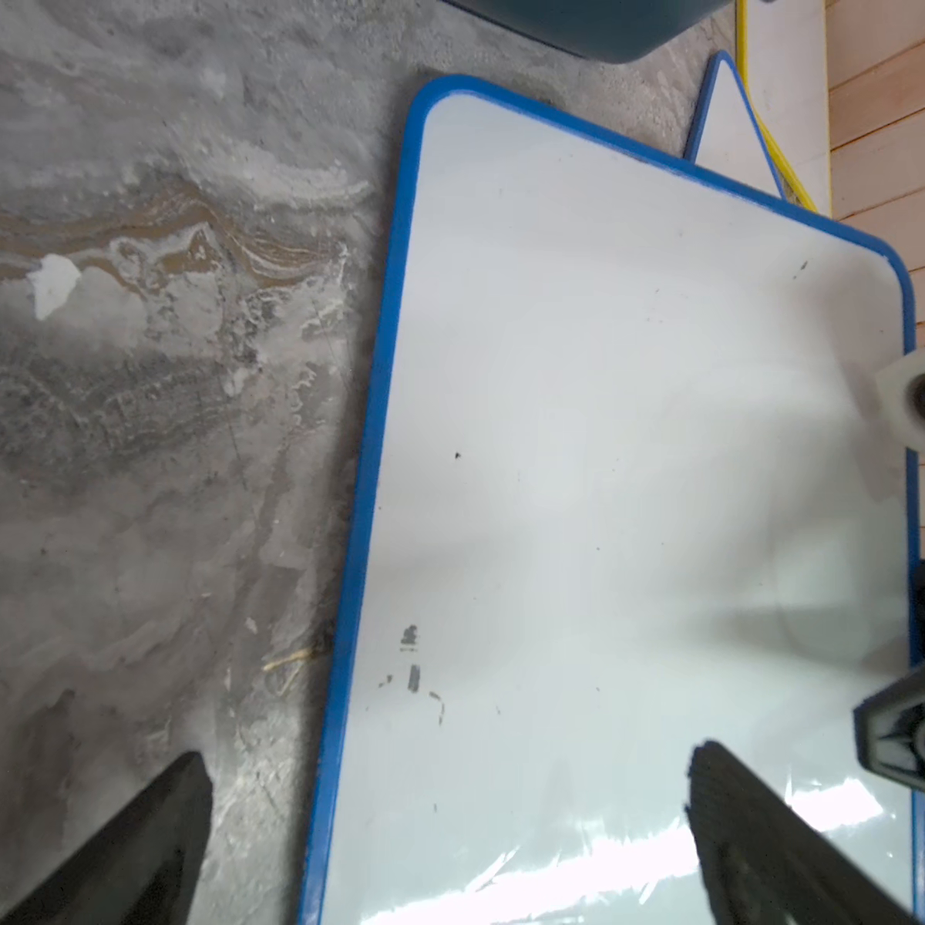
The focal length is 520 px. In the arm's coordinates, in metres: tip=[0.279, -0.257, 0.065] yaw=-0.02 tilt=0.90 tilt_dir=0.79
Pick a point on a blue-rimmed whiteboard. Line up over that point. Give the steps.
Blue-rimmed whiteboard: at (630, 553)
Going straight down, the gripper lands at: (327, 707)
Gap right in the image ~ 0.087 m
Gap up in the image ~ 0.035 m
Image right, in the arm's axes = (cos(yaw), sin(yaw)) = (cos(-0.02), sin(-0.02)) = (1.000, -0.020)
Image up, in the arm's axes = (-sin(yaw), cos(yaw)) = (0.020, 1.000)
Move = gap right * image right + gap up * image up = 0.087 * (1.000, -0.020) + 0.035 * (0.020, 1.000) = (0.088, 0.033) m
Goal = tip + move = (0.279, -0.257) + (0.088, 0.033) = (0.367, -0.224) m
Distance to move = sqrt(0.088**2 + 0.033**2) = 0.094 m
Lined up to begin with (within 0.02 m)? 0.094 >= 0.02, so no
